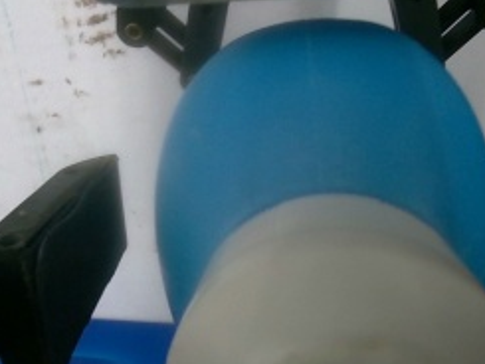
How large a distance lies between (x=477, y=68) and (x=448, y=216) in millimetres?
210

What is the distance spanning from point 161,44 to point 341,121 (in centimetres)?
7.5

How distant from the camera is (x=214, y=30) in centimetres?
12.0

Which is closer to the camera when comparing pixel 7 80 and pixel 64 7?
pixel 64 7

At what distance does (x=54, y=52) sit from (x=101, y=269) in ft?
0.74

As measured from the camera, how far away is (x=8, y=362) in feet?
0.25

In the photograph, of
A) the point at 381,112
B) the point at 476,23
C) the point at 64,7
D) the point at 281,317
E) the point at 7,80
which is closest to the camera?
the point at 281,317

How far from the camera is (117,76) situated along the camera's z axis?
27.3 cm

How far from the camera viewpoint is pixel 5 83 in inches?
11.26

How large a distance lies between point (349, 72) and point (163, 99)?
0.21 m

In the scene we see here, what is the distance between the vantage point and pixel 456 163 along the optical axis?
0.07m

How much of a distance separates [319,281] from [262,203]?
0.065 feet

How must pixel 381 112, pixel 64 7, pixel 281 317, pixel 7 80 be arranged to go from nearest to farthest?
pixel 281 317
pixel 381 112
pixel 64 7
pixel 7 80

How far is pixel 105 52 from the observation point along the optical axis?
0.27 meters

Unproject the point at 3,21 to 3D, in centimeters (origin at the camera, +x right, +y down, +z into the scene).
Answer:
(-15.3, -10.3, 27.2)

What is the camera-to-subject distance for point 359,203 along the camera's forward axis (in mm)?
63

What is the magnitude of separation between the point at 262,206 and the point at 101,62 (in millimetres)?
237

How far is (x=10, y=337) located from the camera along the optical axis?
0.07m

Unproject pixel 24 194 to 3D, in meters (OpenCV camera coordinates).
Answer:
(-0.157, 0.009, 0.313)

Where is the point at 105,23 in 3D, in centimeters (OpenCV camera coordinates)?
(-8.4, -9.9, 26.3)

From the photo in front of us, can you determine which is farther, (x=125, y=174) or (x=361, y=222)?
(x=125, y=174)

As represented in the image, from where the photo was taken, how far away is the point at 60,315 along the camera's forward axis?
0.08 meters

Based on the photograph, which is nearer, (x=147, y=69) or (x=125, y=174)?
(x=147, y=69)
